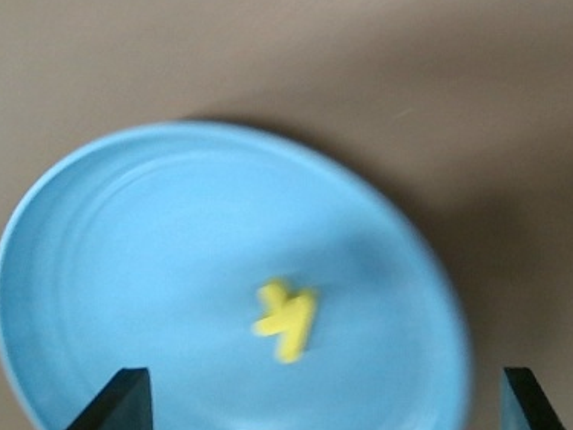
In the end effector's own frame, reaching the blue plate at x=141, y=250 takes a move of 8 centimeters left, 2 centimeters up and 8 centimeters forward.
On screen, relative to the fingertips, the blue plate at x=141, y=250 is higher.
